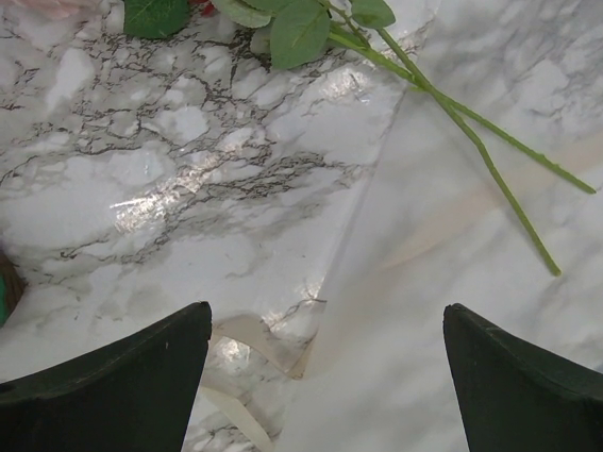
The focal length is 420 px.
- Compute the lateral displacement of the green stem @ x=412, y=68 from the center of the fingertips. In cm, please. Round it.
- Right 5 centimetres.
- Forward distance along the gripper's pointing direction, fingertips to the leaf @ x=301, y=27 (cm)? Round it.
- 17 centimetres.
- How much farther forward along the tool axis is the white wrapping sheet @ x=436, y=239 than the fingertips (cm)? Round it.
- 14 centimetres.
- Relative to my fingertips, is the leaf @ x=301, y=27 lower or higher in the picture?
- Higher.
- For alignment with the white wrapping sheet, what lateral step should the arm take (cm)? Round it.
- Right 8 centimetres.
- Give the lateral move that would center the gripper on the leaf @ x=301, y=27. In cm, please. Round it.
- Left 2 centimetres.
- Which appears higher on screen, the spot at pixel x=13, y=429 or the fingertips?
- The fingertips.
